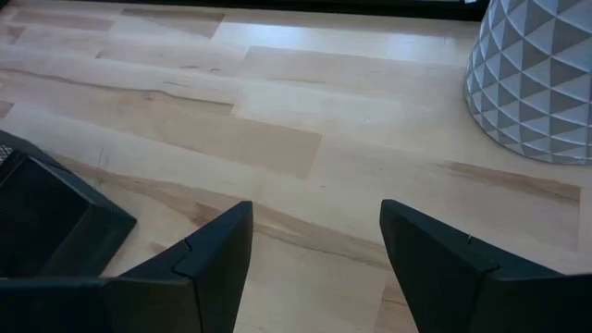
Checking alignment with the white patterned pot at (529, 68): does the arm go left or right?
right
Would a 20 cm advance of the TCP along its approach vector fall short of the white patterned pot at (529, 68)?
no
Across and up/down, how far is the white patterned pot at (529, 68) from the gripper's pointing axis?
11.5 cm to the right / 4.8 cm up
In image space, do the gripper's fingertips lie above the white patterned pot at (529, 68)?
no
